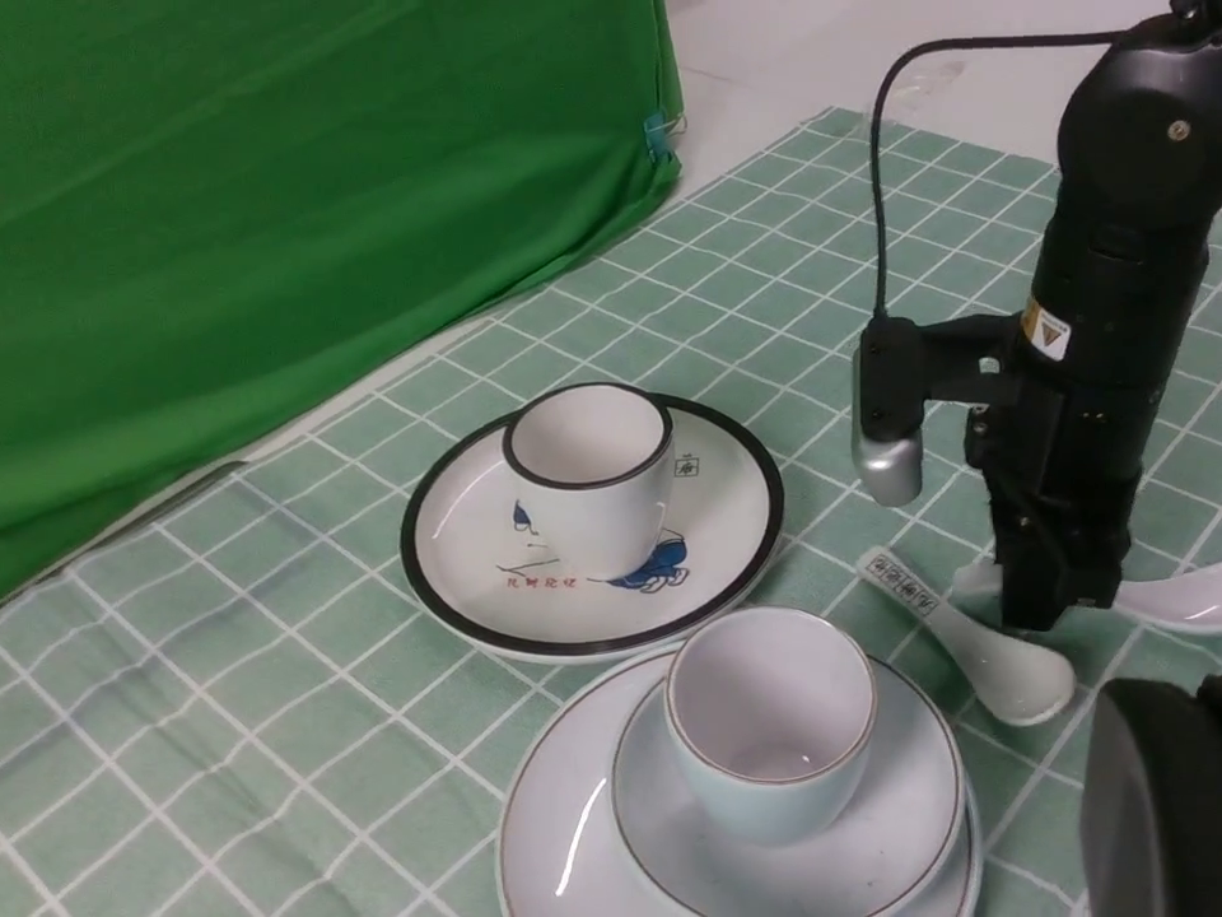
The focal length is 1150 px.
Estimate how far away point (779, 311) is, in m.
0.733
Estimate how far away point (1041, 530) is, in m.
0.457
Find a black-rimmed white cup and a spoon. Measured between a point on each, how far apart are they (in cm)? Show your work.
Black-rimmed white cup: pixel (589, 434), depth ≈ 53.4 cm
Spoon: pixel (1018, 673), depth ≈ 48.9 cm
Offset in the image plane ≈ 21.4 cm
Depth offset = 53.4 - 48.9 = 4.5 cm
Distance = √(offset in the image plane² + depth offset²) = √(21.4² + 4.5²) = 21.9 cm
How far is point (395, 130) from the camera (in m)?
0.671
